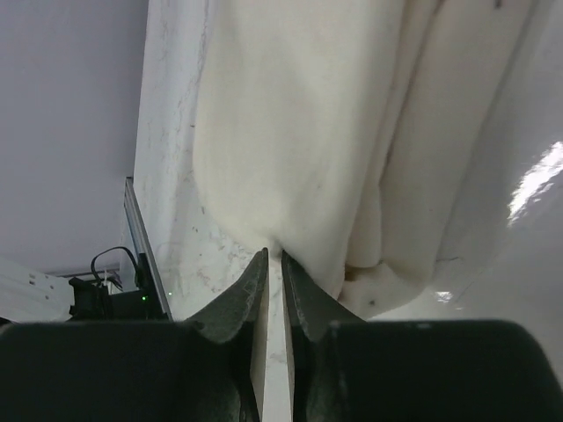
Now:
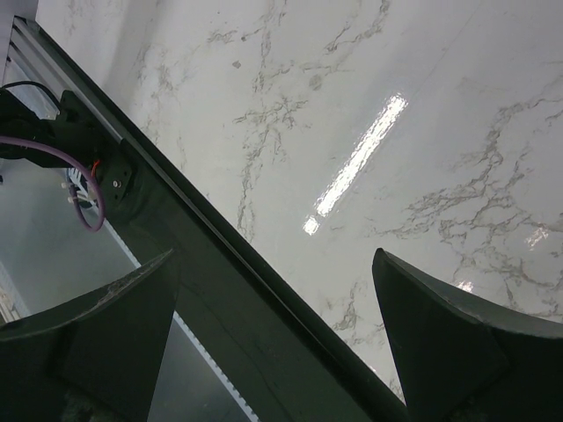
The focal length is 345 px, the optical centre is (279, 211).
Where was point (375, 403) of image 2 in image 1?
out of view
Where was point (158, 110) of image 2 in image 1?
[177, 306]
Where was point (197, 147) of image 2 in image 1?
hidden
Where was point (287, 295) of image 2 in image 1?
out of view
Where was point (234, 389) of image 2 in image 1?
out of view
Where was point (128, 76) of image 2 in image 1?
[165, 265]
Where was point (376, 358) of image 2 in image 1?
out of view
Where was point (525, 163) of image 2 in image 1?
out of view
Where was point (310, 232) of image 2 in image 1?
out of view
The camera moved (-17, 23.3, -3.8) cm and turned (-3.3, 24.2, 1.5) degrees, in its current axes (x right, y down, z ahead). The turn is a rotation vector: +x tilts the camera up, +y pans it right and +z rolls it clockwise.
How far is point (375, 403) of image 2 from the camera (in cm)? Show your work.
In image 1: out of view, so can't triangulate
Depth ~ 30.4 cm
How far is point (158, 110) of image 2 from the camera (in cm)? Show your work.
In image 1: (177, 306)
Lens distortion: small
Without the rotation = (177, 306) rotated by (3.3, -24.2, -1.5) degrees = (-10, 312)
Shift in y = 312 - 110 = 202 px
Pixels from centre = 312 - 211 = 101 px
Depth = (focal length * move down - pixels from centre * move ahead) / shift = (345 * 23.3 - 101 * (-3.8)) / 202 = (8038.5 - (-383.8)) / 202 = 8422.3 / 202 = 41.7 cm
